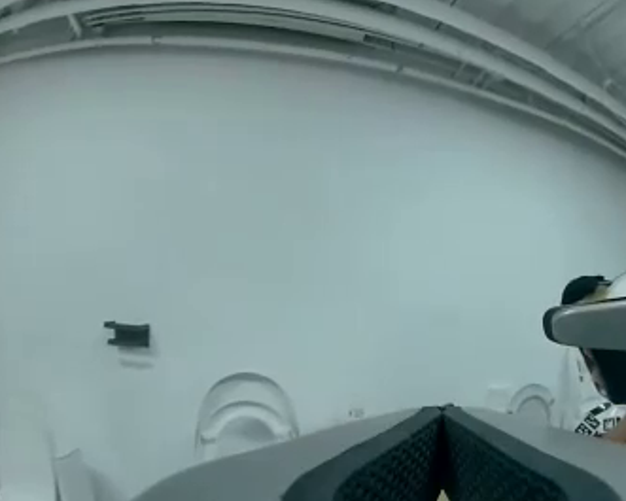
What's the depth of the point at (x=382, y=184) in this frame? 135 centimeters
What's the depth of the point at (x=604, y=242) in this frame? 134 centimeters
What's the depth of the raised seat at (x=244, y=411) in this frame? 95 centimeters
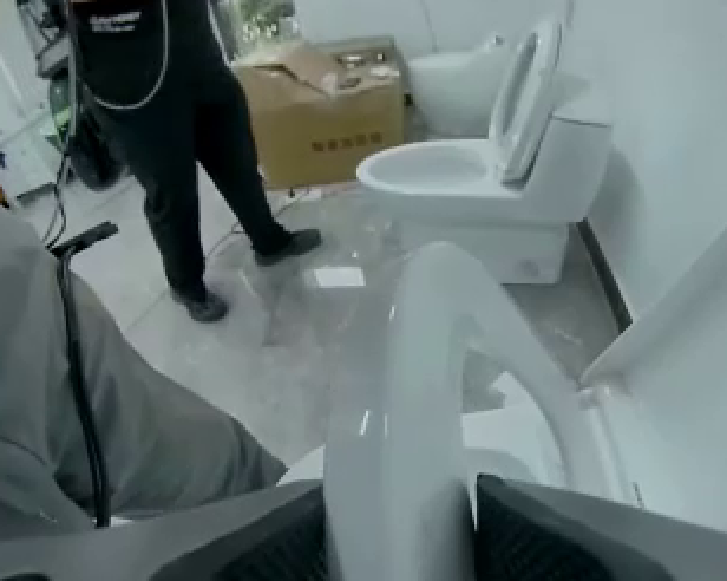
What's the depth of the point at (x=527, y=102) in this frame? 75 centimeters
What's the depth of the point at (x=452, y=10) in this frame? 192 centimeters
What's the depth of the point at (x=251, y=298) in this frame? 135 centimeters
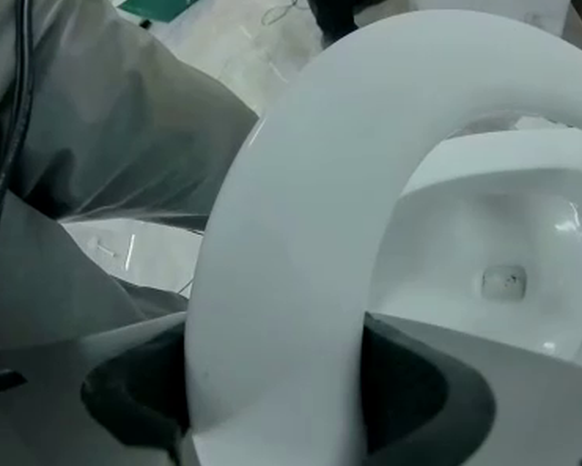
What's the depth of the point at (x=280, y=36) in this frame? 96 centimeters
What's the depth of the point at (x=246, y=16) in this frame? 114 centimeters
What's the depth of the point at (x=139, y=13) in this frame? 149 centimeters
